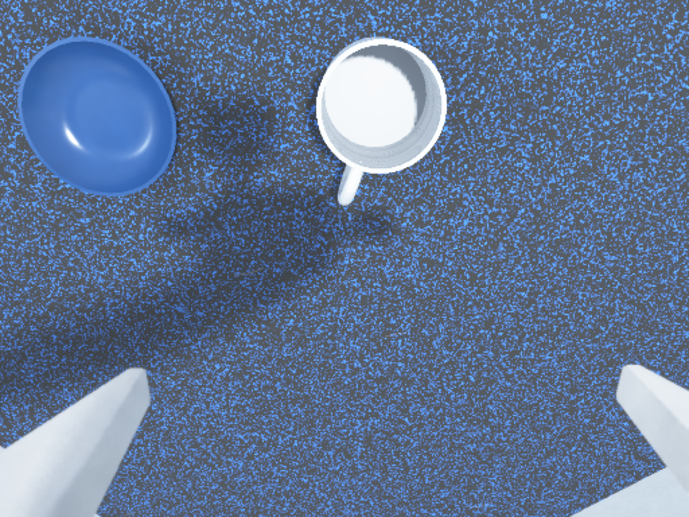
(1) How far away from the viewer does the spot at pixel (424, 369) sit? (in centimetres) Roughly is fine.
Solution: 52
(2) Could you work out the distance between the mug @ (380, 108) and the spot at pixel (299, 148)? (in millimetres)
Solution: 73
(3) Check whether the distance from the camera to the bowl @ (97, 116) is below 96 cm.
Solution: Yes.
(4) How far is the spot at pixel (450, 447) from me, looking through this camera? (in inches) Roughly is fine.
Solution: 22
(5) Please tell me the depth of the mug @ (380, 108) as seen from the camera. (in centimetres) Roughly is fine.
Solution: 41
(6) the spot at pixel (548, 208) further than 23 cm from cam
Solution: Yes.
